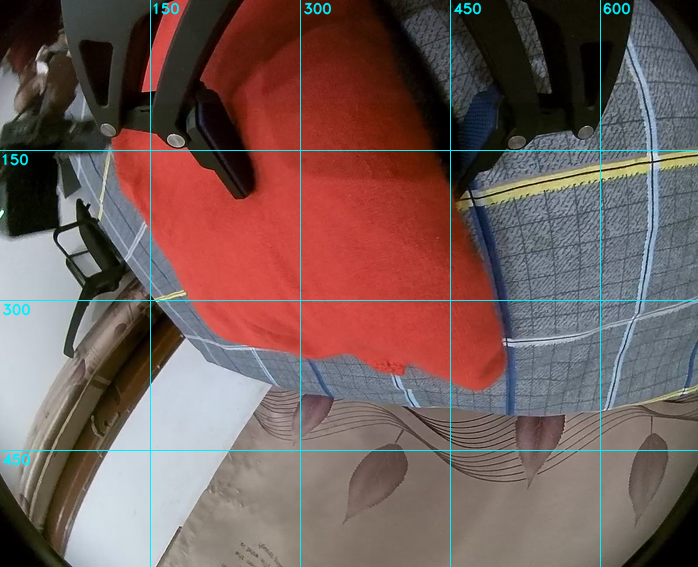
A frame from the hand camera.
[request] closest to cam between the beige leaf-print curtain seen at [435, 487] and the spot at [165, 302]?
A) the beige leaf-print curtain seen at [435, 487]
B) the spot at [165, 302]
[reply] A) the beige leaf-print curtain seen at [435, 487]
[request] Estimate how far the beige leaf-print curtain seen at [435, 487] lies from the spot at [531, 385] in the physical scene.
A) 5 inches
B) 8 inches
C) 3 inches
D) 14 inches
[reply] A) 5 inches
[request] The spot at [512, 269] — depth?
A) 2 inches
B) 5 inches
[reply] B) 5 inches
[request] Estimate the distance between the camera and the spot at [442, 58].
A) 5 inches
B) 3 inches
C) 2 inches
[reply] B) 3 inches
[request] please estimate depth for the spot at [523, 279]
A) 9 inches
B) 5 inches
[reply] B) 5 inches
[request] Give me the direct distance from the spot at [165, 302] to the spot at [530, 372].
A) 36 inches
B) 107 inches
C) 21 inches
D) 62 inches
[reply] C) 21 inches
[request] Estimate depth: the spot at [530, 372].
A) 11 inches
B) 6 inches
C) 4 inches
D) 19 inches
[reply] B) 6 inches
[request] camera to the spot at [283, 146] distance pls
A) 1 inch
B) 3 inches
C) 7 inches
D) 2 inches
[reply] B) 3 inches
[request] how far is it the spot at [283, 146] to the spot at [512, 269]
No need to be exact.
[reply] 5 inches
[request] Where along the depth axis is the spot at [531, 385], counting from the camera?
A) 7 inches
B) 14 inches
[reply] A) 7 inches
